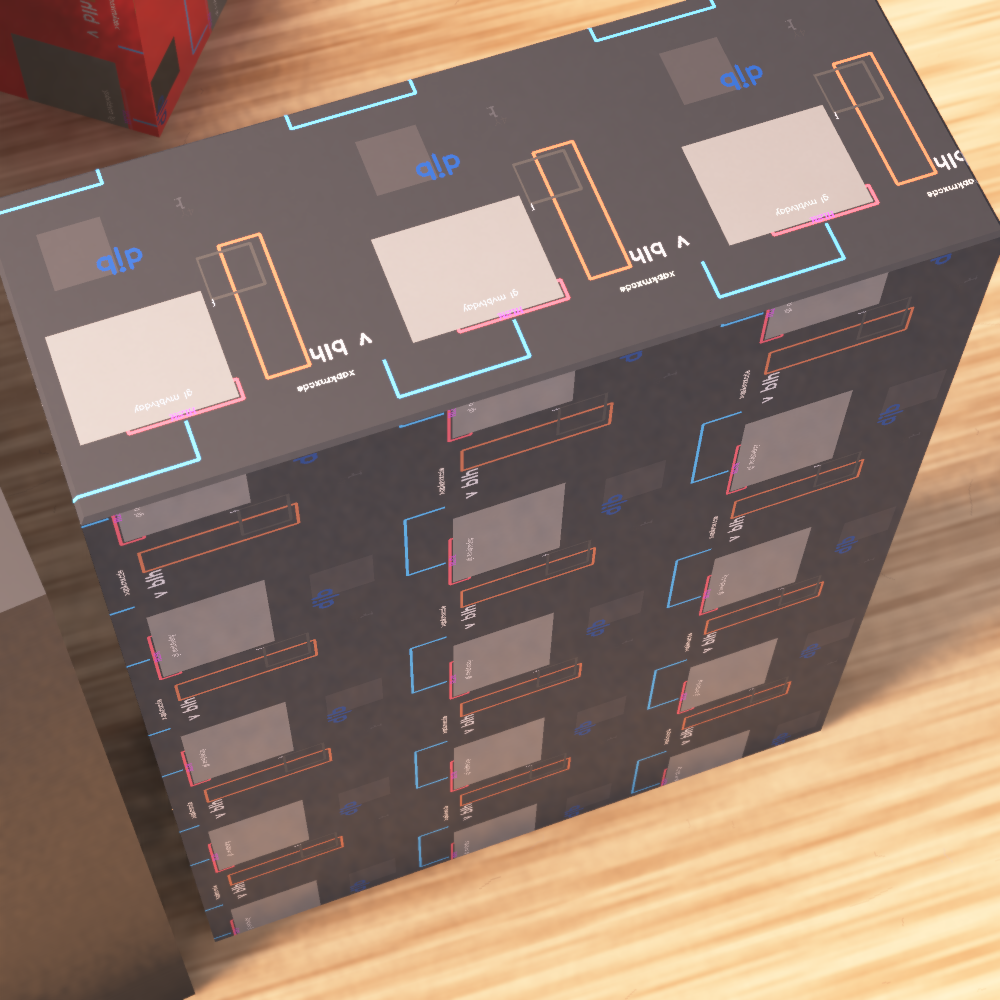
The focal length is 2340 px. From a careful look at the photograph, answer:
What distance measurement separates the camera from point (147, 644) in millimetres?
394

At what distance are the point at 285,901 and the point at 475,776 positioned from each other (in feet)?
0.199

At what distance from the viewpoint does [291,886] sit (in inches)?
20.85

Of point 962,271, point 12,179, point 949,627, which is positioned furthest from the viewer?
point 12,179

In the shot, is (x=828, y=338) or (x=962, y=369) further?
(x=962, y=369)

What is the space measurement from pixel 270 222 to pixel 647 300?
6.2 cm

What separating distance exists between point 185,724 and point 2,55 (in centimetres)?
27.5

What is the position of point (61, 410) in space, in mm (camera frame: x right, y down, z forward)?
(-67, -14, 359)

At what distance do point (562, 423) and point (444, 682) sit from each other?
0.094m

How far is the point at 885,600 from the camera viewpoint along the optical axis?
0.588 meters

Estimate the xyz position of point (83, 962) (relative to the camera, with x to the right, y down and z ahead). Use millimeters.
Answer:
(-86, 96, 487)

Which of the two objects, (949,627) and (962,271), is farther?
(949,627)

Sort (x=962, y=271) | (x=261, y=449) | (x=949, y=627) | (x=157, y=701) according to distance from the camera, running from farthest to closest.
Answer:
(x=949, y=627)
(x=157, y=701)
(x=962, y=271)
(x=261, y=449)

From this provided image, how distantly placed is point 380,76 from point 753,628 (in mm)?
238

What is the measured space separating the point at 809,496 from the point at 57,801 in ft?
0.489

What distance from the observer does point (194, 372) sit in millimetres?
362

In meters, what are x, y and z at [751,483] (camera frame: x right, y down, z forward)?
(0.046, -0.003, 0.427)

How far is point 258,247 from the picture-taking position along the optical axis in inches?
14.68

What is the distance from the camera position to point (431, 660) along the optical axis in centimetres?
44.5

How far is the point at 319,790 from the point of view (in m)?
0.483

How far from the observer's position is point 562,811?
55.3 centimetres

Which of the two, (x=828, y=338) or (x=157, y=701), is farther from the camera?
(x=157, y=701)

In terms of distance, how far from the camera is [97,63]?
2.052 ft
